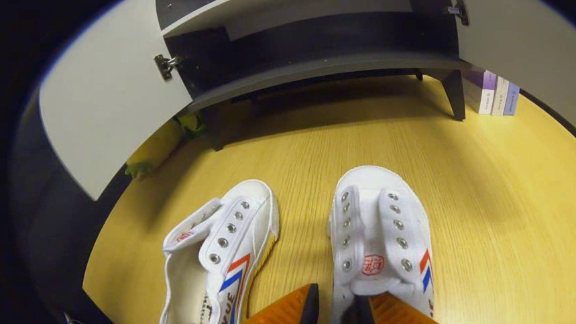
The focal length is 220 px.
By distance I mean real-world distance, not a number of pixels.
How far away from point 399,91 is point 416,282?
1.574 ft

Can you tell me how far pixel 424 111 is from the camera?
344mm

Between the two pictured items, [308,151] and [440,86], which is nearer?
[308,151]

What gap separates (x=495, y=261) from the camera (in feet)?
0.360

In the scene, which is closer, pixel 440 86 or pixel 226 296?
pixel 226 296

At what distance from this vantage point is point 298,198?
0.264 m

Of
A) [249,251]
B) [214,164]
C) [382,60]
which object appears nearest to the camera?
[249,251]

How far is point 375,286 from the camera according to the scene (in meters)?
0.106

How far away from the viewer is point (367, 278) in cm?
11.4

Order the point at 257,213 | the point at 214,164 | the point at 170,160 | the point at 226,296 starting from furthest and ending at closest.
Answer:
the point at 170,160 > the point at 214,164 > the point at 257,213 > the point at 226,296

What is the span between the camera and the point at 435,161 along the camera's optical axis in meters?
0.238

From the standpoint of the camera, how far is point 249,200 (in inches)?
8.65

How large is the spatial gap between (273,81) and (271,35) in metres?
0.357

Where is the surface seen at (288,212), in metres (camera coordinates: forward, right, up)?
(0.251, 0.000, -0.069)

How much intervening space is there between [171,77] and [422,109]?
18.46 inches

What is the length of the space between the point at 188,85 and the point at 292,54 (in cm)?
32.9

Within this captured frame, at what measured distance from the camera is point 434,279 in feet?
0.422

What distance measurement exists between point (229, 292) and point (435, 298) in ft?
0.588

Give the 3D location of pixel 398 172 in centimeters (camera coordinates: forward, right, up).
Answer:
(24.4, 13.9, -1.3)

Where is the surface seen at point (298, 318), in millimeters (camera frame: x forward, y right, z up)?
(90, 0, -97)

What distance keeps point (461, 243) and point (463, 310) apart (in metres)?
0.078

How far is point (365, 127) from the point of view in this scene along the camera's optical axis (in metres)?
0.346

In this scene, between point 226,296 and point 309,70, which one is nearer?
point 226,296
